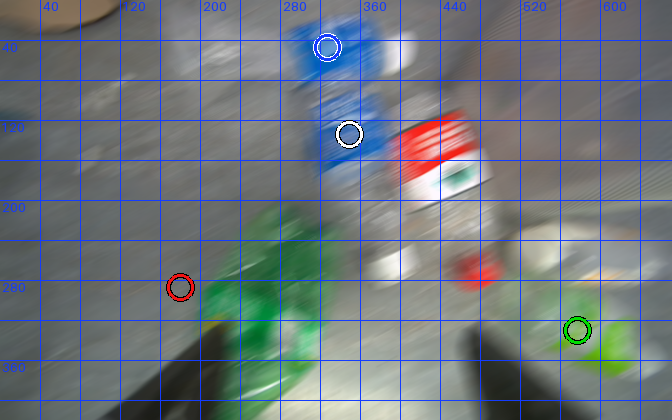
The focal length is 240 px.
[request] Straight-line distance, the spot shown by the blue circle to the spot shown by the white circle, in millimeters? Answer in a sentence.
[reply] As the crow flies, the spot shown by the blue circle to the spot shown by the white circle is 74 mm.
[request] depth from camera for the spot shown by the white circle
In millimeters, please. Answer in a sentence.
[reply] Relative to the camera, the spot shown by the white circle sits at a depth of 176 mm.
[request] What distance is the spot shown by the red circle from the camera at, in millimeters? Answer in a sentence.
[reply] In camera coordinates, the spot shown by the red circle has a depth of 179 mm.
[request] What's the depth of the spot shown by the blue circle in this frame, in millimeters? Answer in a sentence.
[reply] Judging by eye, the spot shown by the blue circle is 191 mm from the camera.
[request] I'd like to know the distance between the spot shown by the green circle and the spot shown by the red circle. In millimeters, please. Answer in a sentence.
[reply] A straight line from the spot shown by the green circle to the spot shown by the red circle would be 321 mm long.
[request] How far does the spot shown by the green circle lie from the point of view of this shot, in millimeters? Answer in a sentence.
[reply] The scene depth at the spot shown by the green circle is 196 mm.
